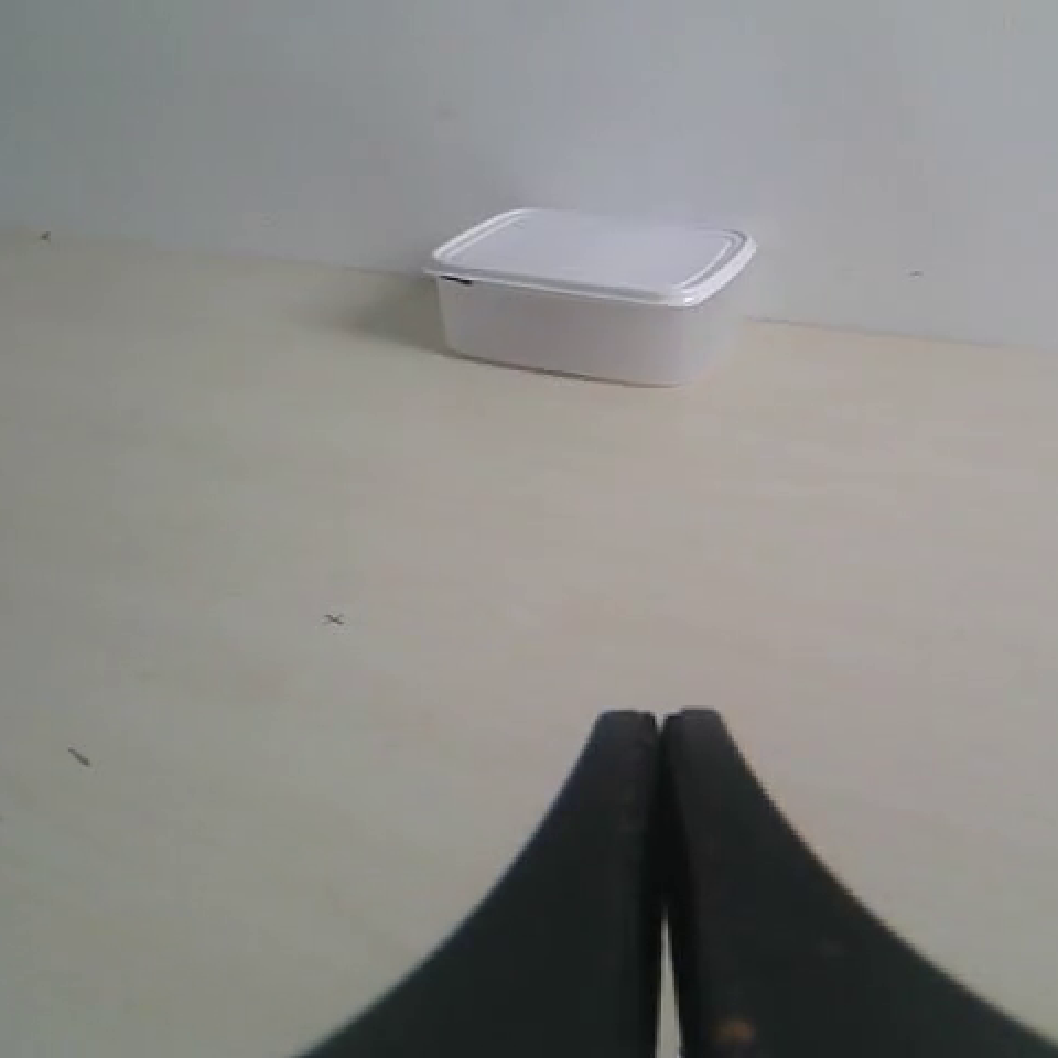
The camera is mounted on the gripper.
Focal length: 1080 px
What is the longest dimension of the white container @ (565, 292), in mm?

around 185 mm

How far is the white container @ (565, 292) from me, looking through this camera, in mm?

About 617 mm.

